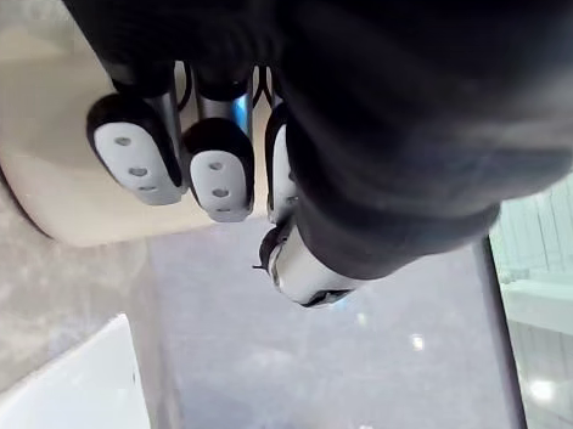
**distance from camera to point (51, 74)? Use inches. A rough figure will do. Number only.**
4

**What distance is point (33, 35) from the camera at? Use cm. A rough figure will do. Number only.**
11

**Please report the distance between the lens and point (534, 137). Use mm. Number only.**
54

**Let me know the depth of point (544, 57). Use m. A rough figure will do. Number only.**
0.05

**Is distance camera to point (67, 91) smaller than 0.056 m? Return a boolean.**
false

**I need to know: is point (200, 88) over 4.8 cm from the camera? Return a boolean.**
true

